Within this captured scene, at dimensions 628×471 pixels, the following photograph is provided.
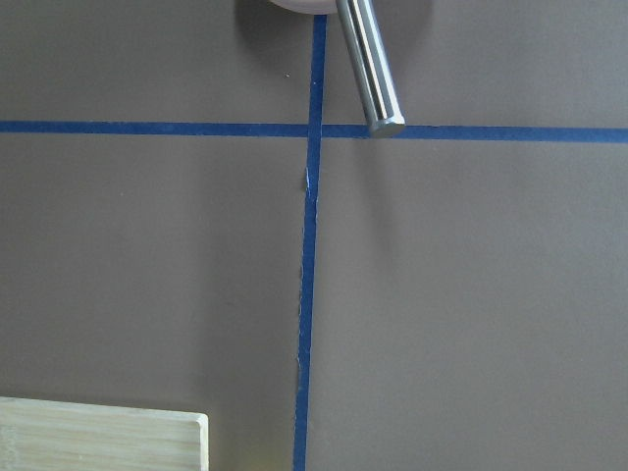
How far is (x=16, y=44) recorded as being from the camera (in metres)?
0.391

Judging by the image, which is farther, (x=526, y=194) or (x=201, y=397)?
(x=201, y=397)

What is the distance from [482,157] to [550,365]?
16.4 centimetres

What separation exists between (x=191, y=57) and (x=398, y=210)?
210mm

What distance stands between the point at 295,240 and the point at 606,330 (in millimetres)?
241

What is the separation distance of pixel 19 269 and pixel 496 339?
0.397 metres

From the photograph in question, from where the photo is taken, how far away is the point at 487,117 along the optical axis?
1.132ft

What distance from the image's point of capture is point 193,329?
370 millimetres

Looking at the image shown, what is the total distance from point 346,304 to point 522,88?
212 mm

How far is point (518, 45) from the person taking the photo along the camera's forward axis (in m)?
0.343

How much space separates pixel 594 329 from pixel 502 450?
0.373ft

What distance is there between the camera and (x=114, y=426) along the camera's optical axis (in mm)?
371

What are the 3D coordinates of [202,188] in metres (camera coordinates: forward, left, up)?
(0.370, 0.092, 0.037)

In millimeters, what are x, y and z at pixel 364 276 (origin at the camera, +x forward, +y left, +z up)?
(355, -39, -33)

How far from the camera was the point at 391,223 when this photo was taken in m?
0.353

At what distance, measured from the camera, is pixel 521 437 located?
340 millimetres

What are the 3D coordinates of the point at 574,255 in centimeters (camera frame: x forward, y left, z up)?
(33.7, -19.3, -1.6)

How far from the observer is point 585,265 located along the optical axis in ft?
1.103

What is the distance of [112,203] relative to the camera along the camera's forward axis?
0.379 metres

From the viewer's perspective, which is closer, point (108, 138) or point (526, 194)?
point (526, 194)
